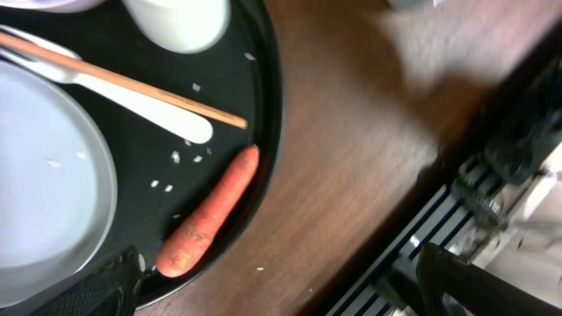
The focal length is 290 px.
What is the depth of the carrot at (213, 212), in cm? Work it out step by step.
Physical size ≈ 12.2 cm
Edge pixels: (162, 274), (258, 159)
Size in the image = √((258 − 162)² + (274 − 159)²) = 150 px
Depth = focal length × physical size ÷ size in the image = 290 × 12.2 ÷ 150 = 23.6 cm
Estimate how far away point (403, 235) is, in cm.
28.5
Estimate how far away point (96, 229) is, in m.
0.238
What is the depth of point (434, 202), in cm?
28.8
